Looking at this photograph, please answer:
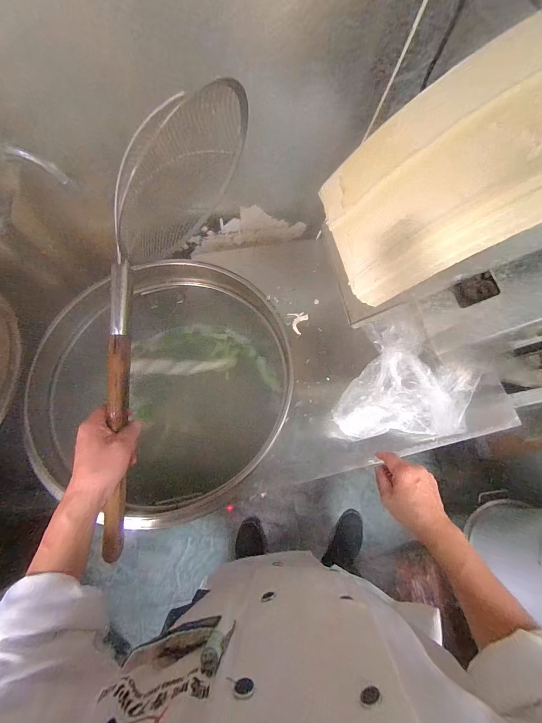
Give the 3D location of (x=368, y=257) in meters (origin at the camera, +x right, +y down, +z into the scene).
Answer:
(0.119, -0.127, 0.393)

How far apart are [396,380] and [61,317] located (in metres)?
0.672

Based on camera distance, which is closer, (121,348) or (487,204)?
(487,204)

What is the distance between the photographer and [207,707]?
20.2cm

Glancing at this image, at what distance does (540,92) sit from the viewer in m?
0.301

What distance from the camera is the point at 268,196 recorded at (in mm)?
699

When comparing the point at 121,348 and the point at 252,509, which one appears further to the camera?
the point at 252,509

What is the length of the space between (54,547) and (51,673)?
102 mm

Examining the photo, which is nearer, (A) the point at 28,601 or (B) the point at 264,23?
(A) the point at 28,601

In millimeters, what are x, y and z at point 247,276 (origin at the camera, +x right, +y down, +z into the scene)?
(-51, -183, 693)

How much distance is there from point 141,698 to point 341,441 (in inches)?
16.42

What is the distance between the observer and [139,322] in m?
0.812

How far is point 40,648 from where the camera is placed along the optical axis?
0.291 meters

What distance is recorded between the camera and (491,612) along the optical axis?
1.091 ft

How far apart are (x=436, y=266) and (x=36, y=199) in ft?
2.142

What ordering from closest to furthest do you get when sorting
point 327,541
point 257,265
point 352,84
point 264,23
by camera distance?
1. point 264,23
2. point 352,84
3. point 257,265
4. point 327,541

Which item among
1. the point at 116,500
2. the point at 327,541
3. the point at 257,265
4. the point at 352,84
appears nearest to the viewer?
the point at 116,500

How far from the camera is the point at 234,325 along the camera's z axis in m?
0.912

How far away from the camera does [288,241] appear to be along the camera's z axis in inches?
31.21

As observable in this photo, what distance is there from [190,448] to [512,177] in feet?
2.633

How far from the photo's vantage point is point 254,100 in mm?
525

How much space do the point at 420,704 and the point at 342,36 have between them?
2.429 feet

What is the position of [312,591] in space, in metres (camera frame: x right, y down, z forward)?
(0.042, 0.231, 0.322)
